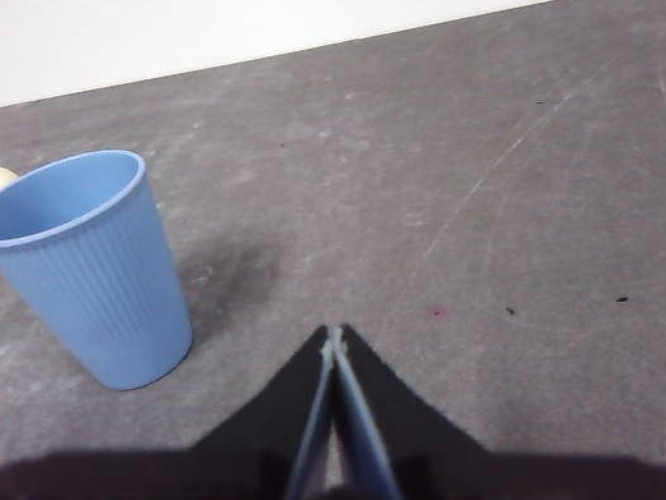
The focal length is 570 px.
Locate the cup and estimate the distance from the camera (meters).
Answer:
(83,266), 0.246 meters

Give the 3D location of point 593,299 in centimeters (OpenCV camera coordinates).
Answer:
(12.7, 2.4, 28.2)

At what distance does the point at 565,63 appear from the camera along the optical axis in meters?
0.514

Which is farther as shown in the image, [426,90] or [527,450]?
[426,90]

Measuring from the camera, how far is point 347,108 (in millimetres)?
546

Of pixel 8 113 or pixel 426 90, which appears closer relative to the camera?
pixel 426 90

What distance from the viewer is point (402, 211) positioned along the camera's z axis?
38.3 cm

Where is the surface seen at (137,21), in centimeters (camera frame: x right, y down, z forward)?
(-25.5, -29.9, 74.5)

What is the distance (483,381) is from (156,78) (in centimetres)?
67.4

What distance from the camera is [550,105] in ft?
1.495

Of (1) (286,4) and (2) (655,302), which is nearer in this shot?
(2) (655,302)

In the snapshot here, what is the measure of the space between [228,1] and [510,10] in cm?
34.7

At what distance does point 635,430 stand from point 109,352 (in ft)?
0.771

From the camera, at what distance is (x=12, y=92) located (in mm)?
825

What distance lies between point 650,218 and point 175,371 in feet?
0.892

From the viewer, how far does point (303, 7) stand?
712mm

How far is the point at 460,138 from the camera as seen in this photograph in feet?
1.462

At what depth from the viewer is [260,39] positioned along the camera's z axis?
74.3cm
